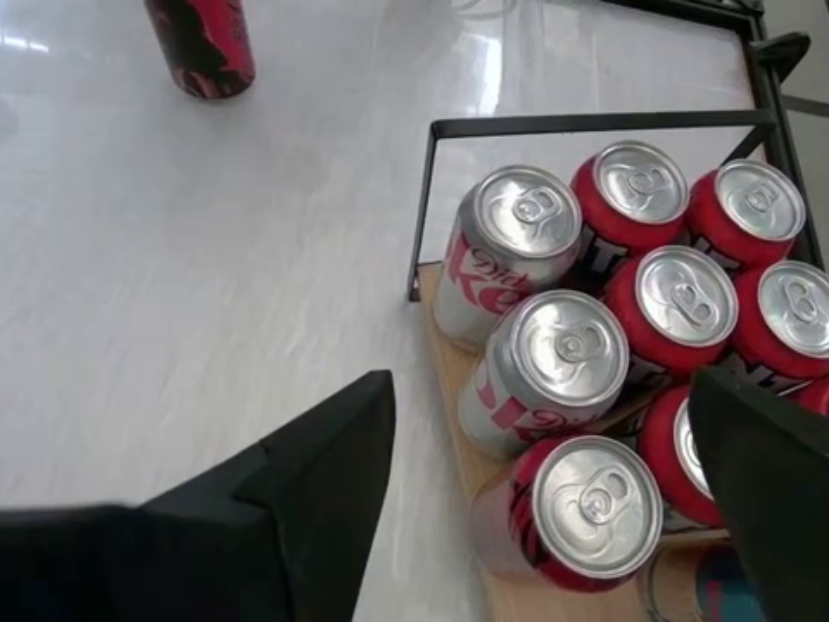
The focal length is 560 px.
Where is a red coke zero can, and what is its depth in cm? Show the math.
Position in the image: (745, 213)
Edges: (696, 183), (791, 246)
Size in pixels = √((791 − 696)² + (246 − 183)²) = 114 px
True size ≈ 6.1 cm
Distance from the camera = focal length × true size ÷ size in pixels = 560 × 6.1 ÷ 114 = 30.0 cm
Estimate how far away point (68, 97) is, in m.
0.448
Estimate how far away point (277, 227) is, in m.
0.437
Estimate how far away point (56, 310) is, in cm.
37.7
